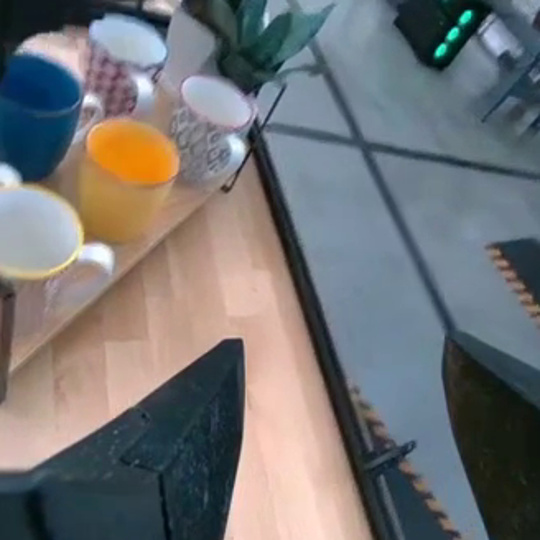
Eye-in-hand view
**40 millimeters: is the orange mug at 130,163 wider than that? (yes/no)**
Yes.

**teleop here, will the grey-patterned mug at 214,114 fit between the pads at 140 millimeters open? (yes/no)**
Yes.

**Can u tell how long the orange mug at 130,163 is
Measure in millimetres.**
Roughly 117 millimeters at its longest.

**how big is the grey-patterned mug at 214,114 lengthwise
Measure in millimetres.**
It comes to about 116 millimeters.

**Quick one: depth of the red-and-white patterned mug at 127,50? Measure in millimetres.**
It's roughly 556 millimeters from the lens.

